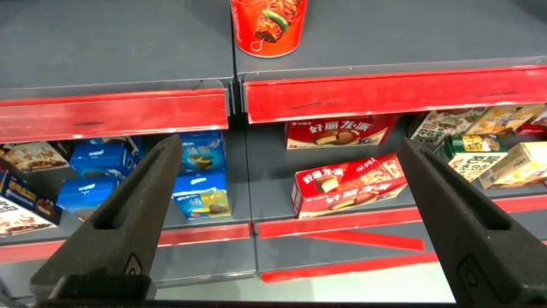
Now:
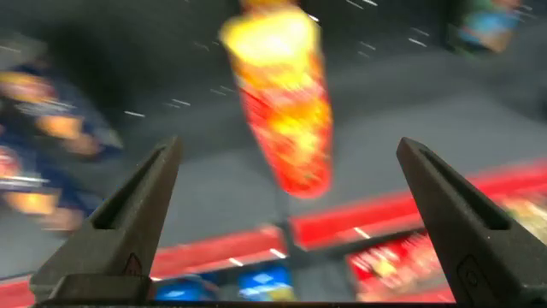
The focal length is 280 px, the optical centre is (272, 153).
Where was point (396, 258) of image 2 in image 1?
[339, 174]
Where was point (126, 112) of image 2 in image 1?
out of view
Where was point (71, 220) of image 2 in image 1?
out of view
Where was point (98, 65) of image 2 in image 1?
out of view
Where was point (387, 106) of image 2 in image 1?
out of view
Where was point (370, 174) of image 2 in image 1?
[346, 42]
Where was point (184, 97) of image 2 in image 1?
out of view
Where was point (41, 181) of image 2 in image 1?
out of view
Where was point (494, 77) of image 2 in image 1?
out of view
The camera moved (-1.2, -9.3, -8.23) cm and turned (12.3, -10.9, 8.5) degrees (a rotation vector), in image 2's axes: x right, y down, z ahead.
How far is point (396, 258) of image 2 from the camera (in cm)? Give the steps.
Match in image 1: (339, 174)
Lens distortion: small
Without the rotation = (339, 174) rotated by (-12.3, 10.9, -8.5) degrees = (410, 224)
Disparity in y = 224 − 258 = -34 px
Pixels from centre = 224 − 153 = 71 px
Depth = (focal length × move down − pixels from centre × move ahead) / disparity = (280 × (-9.3) − 71 × (-8.23)) / (-34) = (-2604 − (-584.33)) / (-34) = -2019.67 / (-34) = 59.4 cm
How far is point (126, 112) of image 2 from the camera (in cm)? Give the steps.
Match in image 1: out of view, so can't triangulate
Depth ≈ 55.7 cm
